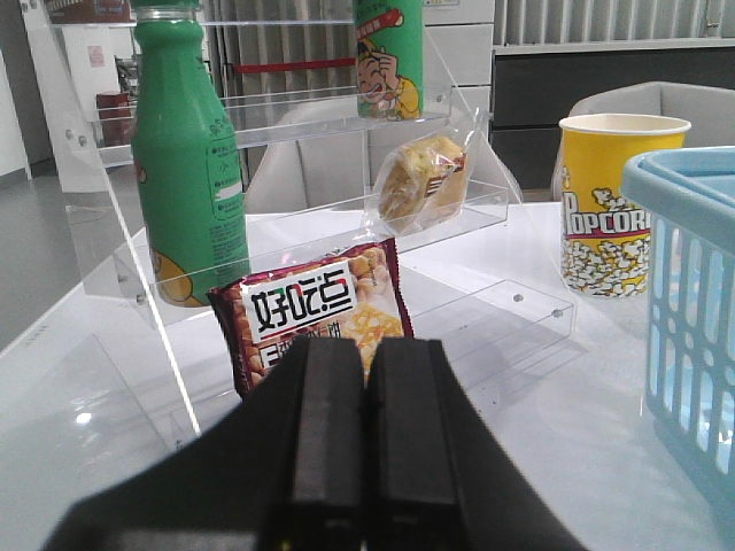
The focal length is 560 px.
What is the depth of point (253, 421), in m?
0.082
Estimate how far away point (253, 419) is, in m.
0.083
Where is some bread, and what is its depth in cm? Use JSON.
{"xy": [424, 180], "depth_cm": 46.8}
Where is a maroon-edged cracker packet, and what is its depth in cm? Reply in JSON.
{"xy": [315, 310], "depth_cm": 37.3}
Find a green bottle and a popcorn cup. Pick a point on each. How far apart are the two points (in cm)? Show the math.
Green bottle: pixel (190, 162), depth ≈ 35.1 cm
Popcorn cup: pixel (608, 202), depth ≈ 56.2 cm
Difference across the image ≈ 34.9 cm
Depth difference = 56.2 − 35.1 = 21.1 cm
Distance = √(difference across the image² + depth difference²) = √(34.9² + 21.1²) = 40.8 cm
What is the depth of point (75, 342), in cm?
55.2
